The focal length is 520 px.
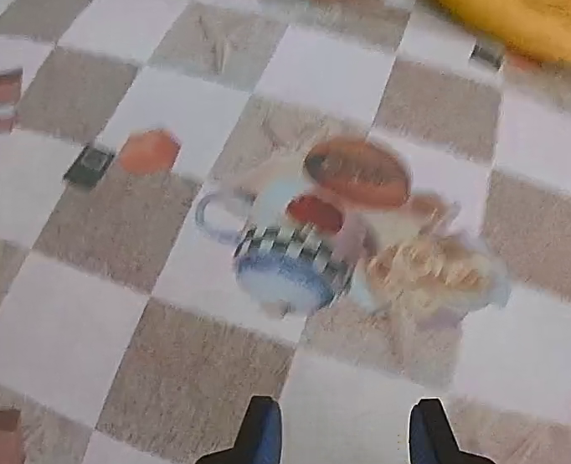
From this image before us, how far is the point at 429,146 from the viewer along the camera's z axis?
0.257 meters

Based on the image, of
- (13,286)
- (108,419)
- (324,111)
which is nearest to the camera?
(108,419)

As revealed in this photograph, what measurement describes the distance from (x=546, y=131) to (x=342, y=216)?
0.138m

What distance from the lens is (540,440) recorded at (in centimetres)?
18.7

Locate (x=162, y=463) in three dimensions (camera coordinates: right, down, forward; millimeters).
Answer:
(-49, 87, 179)

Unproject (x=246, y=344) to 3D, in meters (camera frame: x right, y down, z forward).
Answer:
(-0.016, 0.045, 0.205)

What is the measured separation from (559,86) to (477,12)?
0.235 feet

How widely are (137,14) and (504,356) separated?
0.939 feet

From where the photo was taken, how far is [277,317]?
21.2cm

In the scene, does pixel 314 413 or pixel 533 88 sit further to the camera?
pixel 533 88

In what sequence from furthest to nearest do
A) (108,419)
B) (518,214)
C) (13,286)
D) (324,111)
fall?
(324,111), (518,214), (13,286), (108,419)

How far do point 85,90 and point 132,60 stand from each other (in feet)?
0.105

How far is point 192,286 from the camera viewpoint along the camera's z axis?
21.7 cm

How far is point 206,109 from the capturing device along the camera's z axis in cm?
26.4

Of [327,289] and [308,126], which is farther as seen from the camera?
[308,126]

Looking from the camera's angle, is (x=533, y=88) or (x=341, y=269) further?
(x=533, y=88)

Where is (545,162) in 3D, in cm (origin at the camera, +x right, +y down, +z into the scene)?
(14.2, -4.1, 25.7)

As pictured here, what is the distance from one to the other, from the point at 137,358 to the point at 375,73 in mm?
197

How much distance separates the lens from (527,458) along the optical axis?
7.20 inches

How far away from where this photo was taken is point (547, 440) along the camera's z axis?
0.186m

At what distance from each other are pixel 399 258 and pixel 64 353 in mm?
153

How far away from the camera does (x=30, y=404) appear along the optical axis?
0.615ft

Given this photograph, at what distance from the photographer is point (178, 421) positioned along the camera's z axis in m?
0.188
